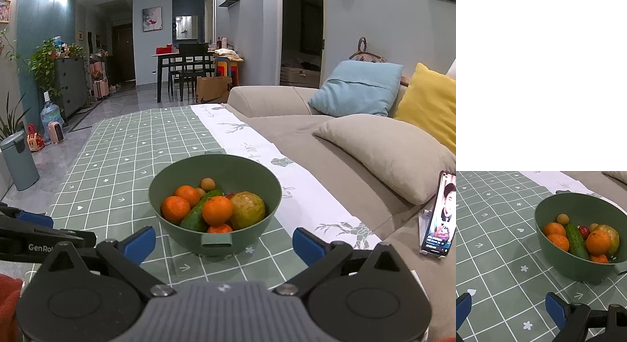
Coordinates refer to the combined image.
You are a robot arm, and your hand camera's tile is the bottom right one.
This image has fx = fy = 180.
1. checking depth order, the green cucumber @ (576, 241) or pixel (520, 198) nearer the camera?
The green cucumber @ (576, 241).
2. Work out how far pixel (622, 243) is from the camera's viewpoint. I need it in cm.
32.9 cm.
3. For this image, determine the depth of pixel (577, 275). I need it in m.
0.273 m.
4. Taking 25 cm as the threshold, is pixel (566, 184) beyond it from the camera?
Yes.
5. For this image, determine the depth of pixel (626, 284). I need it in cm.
31.2 cm.
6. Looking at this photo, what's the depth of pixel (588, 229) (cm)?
38.1 cm.
